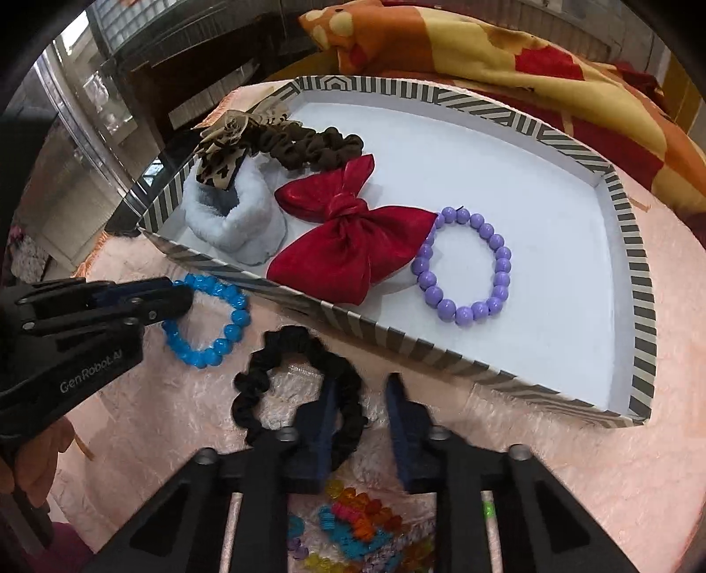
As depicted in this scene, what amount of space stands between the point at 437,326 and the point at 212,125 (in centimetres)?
17.2

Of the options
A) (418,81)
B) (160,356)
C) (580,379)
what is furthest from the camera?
(418,81)

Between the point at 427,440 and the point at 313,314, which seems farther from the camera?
the point at 313,314

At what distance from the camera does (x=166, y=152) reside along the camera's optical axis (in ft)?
0.716

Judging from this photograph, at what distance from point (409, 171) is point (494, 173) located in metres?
0.070

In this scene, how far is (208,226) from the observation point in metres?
0.116

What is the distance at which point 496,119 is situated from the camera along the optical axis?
17.3 cm

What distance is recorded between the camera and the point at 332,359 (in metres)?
0.122

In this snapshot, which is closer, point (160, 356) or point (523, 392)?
point (523, 392)

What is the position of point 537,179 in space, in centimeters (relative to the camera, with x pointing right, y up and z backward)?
(15.0, 11.0, -16.8)

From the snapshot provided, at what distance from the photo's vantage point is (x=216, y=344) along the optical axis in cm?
13.1

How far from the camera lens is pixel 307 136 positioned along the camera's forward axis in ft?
0.553

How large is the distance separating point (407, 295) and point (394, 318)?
1.4 cm

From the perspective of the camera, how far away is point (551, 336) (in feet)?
0.401

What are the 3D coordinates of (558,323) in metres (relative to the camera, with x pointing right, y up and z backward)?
(0.116, -0.006, -0.125)

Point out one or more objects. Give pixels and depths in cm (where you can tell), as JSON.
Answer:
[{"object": "red bow", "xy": [348, 238], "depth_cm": 12.5}, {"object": "purple bracelet", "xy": [498, 264]}, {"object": "blue bracelet", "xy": [233, 318]}, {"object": "scrunchie", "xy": [287, 339], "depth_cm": 12.4}, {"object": "box", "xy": [397, 339], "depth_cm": 10.0}]

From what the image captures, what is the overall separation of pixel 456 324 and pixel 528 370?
1.85 inches

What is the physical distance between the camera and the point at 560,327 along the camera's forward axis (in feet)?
0.405
